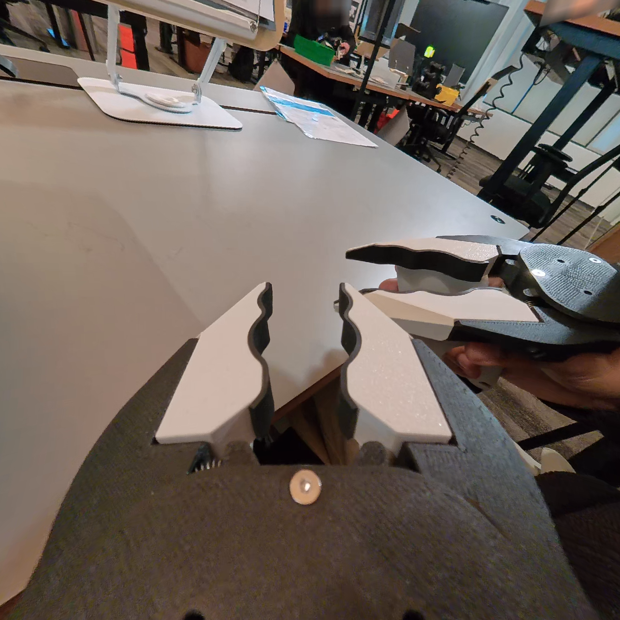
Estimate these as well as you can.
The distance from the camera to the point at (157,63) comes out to 322.3 cm.
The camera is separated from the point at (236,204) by 32.1 cm.
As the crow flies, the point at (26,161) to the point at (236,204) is 20.4 cm.
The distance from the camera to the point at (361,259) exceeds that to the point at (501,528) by 15.0 cm.
